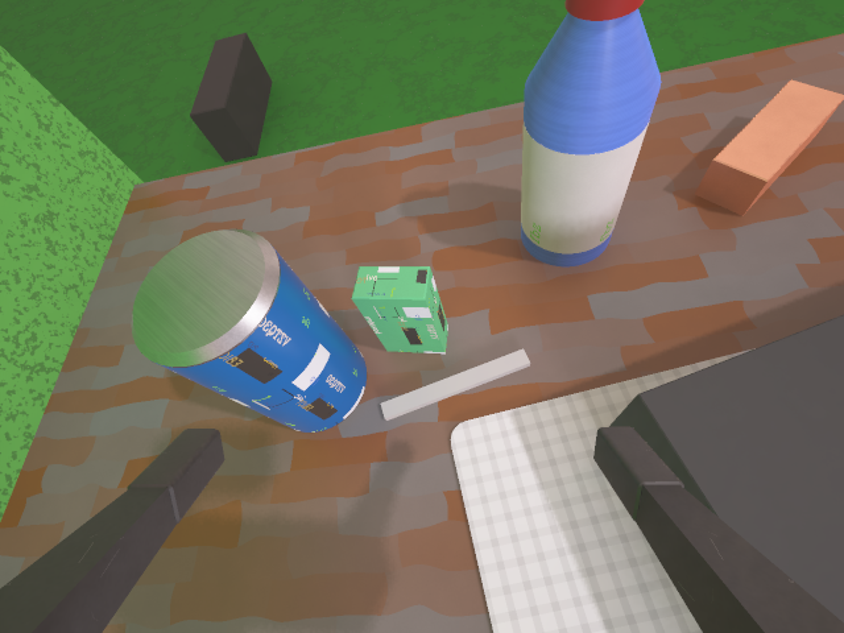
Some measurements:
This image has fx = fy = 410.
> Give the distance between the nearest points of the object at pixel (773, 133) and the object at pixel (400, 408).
~16.7 cm
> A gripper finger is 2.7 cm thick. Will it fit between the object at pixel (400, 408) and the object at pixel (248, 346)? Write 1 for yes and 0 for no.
0
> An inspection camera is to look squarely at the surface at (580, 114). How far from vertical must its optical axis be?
~61 degrees
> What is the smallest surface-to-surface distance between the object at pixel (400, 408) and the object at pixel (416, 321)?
~1.7 cm
